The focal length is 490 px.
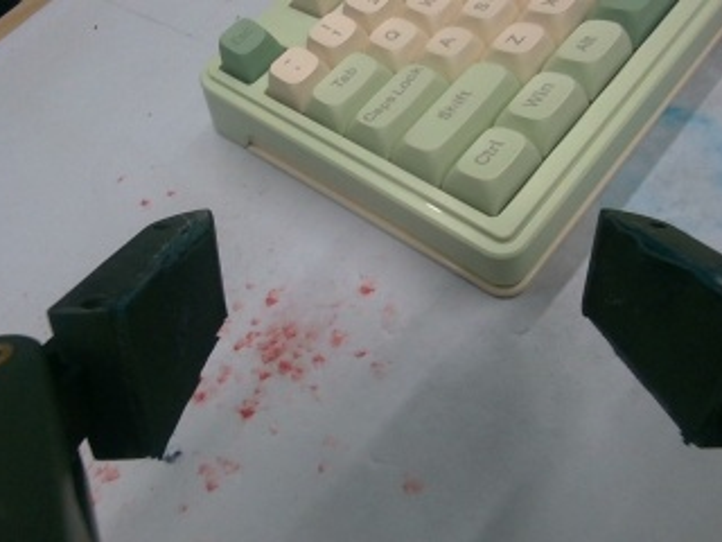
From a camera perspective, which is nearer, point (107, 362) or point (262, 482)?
point (107, 362)

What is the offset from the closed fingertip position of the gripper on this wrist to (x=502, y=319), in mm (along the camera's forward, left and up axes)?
(27, -30, -18)

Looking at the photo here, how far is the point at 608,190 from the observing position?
0.472 ft

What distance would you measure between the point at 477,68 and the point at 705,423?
0.364 feet

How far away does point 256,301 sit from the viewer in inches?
6.41

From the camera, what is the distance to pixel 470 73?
0.14m

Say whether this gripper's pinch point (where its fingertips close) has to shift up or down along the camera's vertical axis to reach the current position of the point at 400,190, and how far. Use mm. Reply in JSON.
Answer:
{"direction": "up", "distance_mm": 18}

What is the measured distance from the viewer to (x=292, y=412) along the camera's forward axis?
0.459 ft

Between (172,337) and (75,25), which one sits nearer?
(172,337)

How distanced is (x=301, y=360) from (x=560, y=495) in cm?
7.8

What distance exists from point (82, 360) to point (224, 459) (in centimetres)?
7.8

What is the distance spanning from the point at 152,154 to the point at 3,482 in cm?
19.3

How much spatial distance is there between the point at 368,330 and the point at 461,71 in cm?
8.4

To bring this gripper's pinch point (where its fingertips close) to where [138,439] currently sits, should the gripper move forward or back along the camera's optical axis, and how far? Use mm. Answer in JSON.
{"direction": "back", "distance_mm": 32}

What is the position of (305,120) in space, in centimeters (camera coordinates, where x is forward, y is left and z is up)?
(15.9, 1.8, 4.8)

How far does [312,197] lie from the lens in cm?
17.9

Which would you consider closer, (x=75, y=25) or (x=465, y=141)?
(x=465, y=141)

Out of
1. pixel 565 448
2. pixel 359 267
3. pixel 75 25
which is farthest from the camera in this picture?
pixel 75 25

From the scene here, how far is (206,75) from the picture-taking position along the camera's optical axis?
186mm

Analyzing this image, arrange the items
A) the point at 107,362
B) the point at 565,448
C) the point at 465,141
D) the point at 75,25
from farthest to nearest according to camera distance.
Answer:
the point at 75,25 → the point at 465,141 → the point at 565,448 → the point at 107,362

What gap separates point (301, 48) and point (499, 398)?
0.417 feet

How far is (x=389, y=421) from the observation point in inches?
5.13

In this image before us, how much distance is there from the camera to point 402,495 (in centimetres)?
12.0

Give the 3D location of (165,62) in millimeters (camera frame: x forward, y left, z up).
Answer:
(257, 101, 108)

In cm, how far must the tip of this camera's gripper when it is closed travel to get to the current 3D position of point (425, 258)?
4.6

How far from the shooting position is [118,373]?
0.235 ft

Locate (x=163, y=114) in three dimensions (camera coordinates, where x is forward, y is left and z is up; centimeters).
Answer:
(23.4, 9.3, 7.4)
